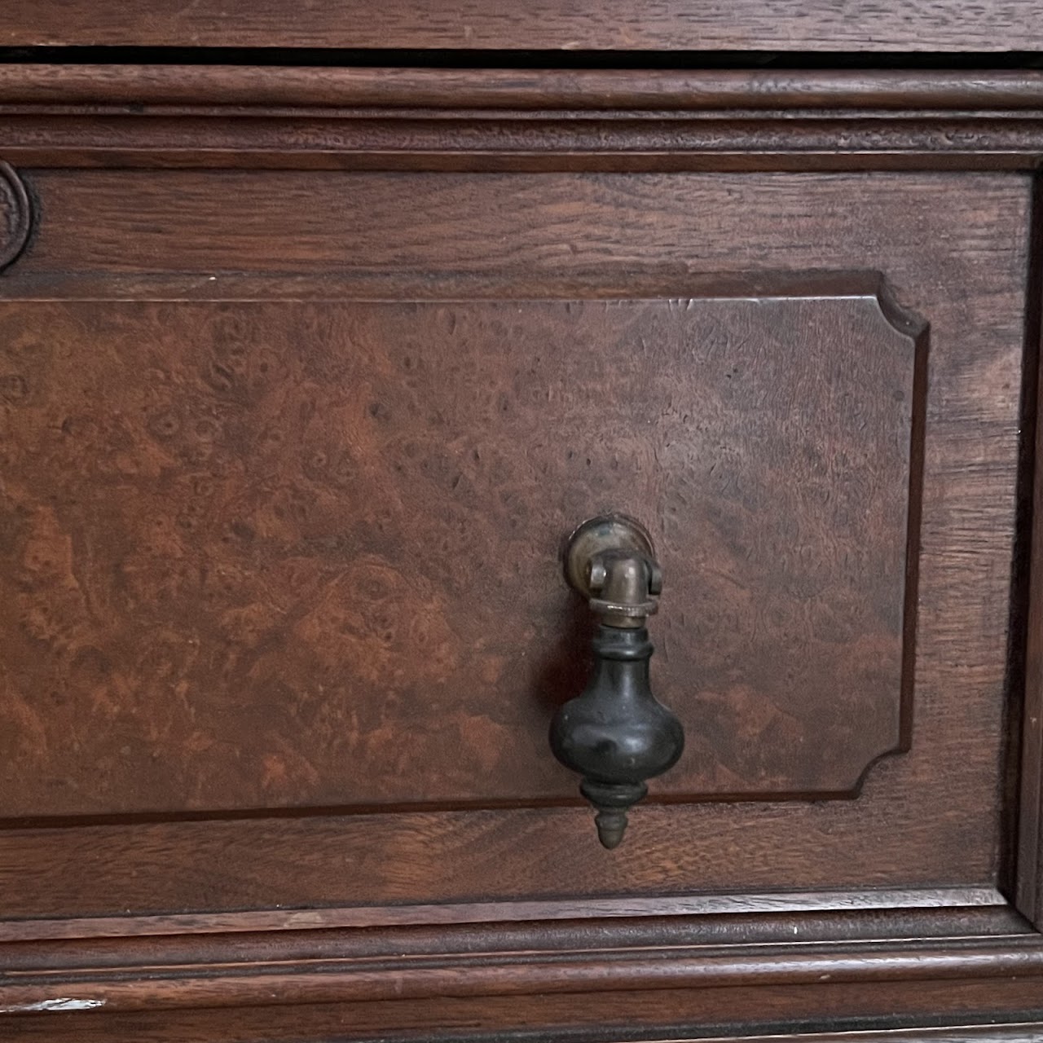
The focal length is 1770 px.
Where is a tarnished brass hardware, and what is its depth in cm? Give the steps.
Position in the image: (619, 675)
Endpoints: (613, 515), (617, 844)
Size in the image = √((617 − 613)² + (844 − 515)²) = 329 px
Actual size ≈ 7.3 cm
Distance from the camera = focal length × actual size / size in the image = 1770 × 7.3 / 329 = 39.3 cm
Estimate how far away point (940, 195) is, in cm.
41.2
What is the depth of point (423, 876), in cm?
43.2
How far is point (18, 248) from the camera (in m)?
0.40
